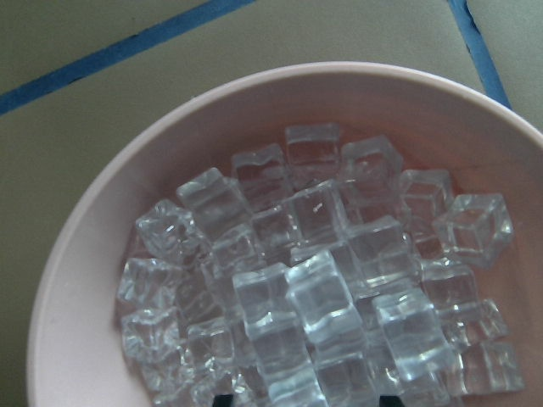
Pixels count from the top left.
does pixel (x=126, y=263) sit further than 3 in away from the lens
Yes.

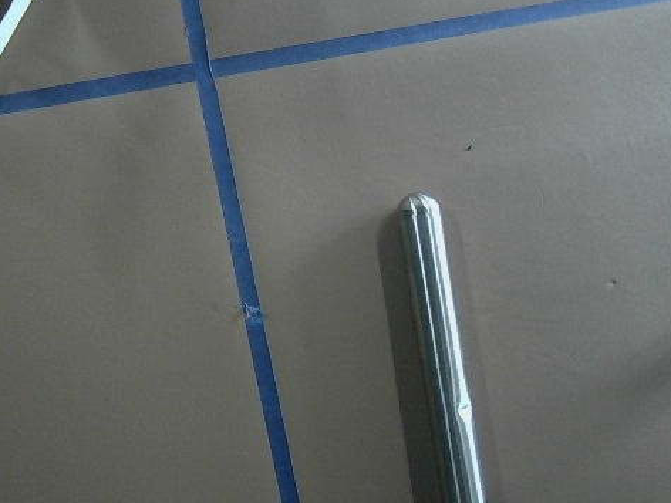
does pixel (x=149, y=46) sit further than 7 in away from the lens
Yes.

